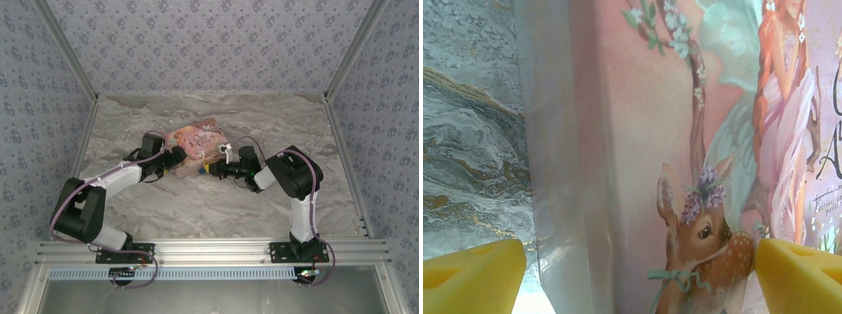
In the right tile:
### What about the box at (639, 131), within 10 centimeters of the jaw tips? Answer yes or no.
Yes.

